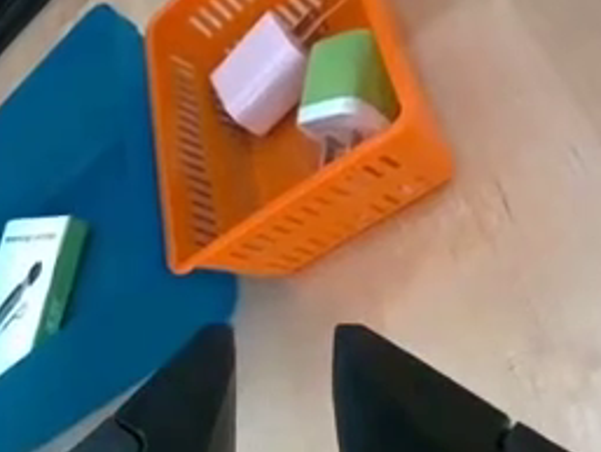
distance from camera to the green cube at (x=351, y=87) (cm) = 30.1
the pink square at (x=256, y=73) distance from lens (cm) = 35.0
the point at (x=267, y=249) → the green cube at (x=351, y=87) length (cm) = 7.1
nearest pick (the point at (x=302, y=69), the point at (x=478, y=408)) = point at (x=478, y=408)
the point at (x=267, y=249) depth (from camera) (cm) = 29.9
